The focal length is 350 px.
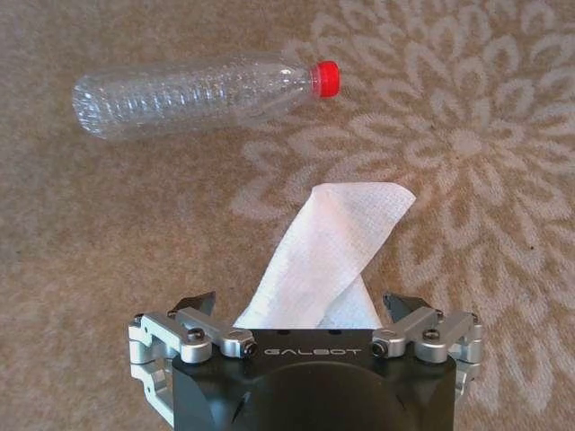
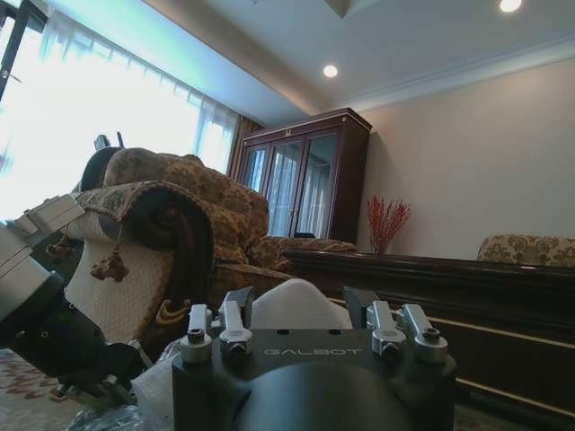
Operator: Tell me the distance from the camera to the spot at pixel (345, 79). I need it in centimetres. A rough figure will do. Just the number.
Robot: 364
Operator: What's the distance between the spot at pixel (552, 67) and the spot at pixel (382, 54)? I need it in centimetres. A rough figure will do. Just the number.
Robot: 130
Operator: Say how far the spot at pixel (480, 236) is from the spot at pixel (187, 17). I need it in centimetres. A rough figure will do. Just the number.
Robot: 297
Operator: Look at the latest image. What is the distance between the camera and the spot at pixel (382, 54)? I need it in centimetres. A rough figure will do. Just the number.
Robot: 315
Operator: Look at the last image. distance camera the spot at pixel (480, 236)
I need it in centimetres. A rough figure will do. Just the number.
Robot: 262
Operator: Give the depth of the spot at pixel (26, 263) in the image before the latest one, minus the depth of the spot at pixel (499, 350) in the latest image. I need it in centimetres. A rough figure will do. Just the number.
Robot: -28
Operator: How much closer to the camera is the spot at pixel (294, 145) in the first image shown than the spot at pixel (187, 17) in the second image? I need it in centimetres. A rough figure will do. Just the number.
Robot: 264
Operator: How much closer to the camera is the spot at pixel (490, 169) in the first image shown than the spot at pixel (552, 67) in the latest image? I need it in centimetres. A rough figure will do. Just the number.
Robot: 225
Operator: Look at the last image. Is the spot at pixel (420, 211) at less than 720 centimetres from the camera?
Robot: Yep.
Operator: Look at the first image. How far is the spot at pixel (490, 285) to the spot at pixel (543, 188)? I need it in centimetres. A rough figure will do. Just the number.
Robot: 11
